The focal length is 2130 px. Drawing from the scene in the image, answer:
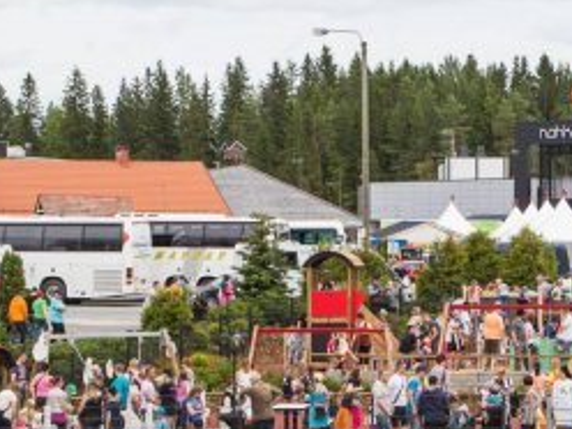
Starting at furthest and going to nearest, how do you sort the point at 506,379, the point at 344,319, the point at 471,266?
the point at 471,266
the point at 344,319
the point at 506,379

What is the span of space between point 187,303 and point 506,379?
1843 centimetres

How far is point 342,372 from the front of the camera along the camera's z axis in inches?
1473

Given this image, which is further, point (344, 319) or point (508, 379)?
point (344, 319)

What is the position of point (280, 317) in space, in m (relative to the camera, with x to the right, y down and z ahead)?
(-0.12, 2.23, 46.44)

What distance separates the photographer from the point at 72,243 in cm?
6357

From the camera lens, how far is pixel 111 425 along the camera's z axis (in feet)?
104

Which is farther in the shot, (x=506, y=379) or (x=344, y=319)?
(x=344, y=319)

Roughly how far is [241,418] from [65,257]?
32.4 m

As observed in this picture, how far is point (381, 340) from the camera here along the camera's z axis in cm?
3867

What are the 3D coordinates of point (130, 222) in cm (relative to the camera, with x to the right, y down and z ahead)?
(-456, 24, 6347)

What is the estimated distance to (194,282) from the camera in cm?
6352

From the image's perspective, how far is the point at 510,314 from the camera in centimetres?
4214

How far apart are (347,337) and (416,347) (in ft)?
6.16

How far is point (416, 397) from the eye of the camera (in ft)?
105

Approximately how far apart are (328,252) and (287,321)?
5043mm

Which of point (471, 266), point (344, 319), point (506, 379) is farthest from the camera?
point (471, 266)

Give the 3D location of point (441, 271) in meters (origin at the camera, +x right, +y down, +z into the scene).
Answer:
(3.86, 1.40, 52.86)

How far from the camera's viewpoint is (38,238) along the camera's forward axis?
209 ft

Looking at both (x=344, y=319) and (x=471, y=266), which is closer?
(x=344, y=319)

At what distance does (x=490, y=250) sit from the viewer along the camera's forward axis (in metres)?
53.8

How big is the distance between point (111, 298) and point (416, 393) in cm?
3186

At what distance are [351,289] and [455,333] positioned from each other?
2627 mm
